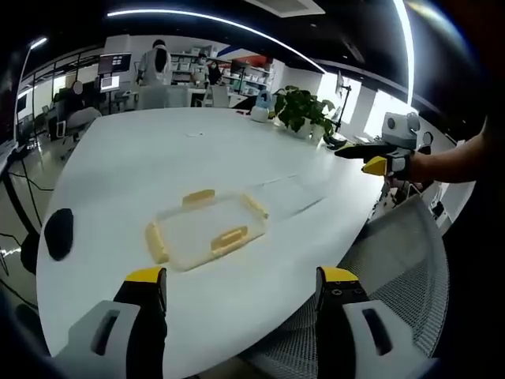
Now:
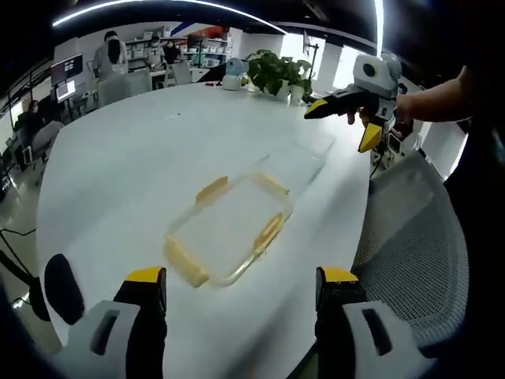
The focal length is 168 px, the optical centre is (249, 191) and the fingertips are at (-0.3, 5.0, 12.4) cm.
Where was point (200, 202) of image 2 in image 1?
[187, 204]
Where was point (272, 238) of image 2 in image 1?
[235, 247]
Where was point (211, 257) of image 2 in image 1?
[178, 245]
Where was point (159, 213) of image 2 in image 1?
[153, 205]
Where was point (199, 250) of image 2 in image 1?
[171, 238]
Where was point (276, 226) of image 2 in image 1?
[239, 237]
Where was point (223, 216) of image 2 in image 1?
[202, 220]
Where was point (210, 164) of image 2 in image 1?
[209, 179]
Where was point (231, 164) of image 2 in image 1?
[227, 183]
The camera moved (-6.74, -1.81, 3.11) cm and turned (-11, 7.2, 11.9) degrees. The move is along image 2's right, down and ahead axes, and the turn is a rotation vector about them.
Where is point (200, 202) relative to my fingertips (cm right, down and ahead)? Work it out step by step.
Match in image 1: (187, 204)
Lens distortion: small
Without the rotation = (187, 204) rotated by (11, -7.2, -11.9) degrees = (163, 187)
Disparity in x = 163 - 200 = -37 px
Pixels from centre = 163 - 249 = -86 px
Depth = (focal length * move right - pixels from centre * move ahead) / disparity = (168 * (-6.74) - (-86) * 3.11) / (-37) = (-1132.32 - (-267.46)) / (-37) = -864.86 / (-37) = 23.4 cm
Right of the camera = (x - centre x) * depth / focal length = (200 - 249) * 23.4 / 168 = -6.8 cm
Down from the camera = (y - centre y) * depth / focal length = (202 - 191) * 23.4 / 168 = 1.5 cm
From the fingertips = (right, down, depth) - fingertips = (-6.8, 1.5, 23.4) - (-0.3, 5.0, 12.4) = (-6.5, -3.5, 11.0) cm
Between the fingers? no
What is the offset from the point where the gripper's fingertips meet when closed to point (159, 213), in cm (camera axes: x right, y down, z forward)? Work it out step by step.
Match in image 1: (153, 205)
Lens distortion: too large to triangulate
Depth by eye ~ 21.2 cm
Right of the camera ~ -12.7 cm
Down from the camera ~ 3.2 cm
From the fingertips = (right, down, depth) - fingertips = (-12.7, 3.2, 21.2) - (-0.3, 5.0, 12.4) = (-12.4, -1.8, 8.8) cm
Between the fingers? no
